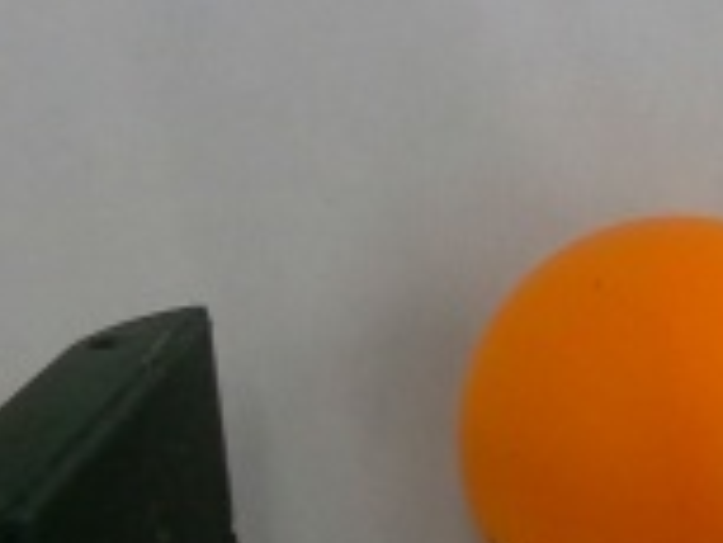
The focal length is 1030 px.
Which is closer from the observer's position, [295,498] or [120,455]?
[120,455]

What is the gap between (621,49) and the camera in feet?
0.390

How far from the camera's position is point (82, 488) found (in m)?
0.073

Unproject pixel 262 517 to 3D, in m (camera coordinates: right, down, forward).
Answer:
(-0.011, 0.029, 0.120)

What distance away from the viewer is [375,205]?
123 mm

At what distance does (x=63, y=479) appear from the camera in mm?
71

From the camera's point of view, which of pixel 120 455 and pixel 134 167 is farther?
pixel 134 167

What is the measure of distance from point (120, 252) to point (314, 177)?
0.025 metres

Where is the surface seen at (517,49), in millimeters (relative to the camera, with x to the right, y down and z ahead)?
(19, -26, 122)

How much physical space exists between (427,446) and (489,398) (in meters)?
0.032

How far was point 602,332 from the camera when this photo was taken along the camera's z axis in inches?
3.12

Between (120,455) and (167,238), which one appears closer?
(120,455)

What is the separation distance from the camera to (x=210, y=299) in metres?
0.127

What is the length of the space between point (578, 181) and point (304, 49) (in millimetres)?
37

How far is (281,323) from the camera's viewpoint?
124 mm

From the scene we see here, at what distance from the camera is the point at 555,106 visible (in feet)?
0.393

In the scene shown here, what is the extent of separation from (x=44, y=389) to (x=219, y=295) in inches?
1.67

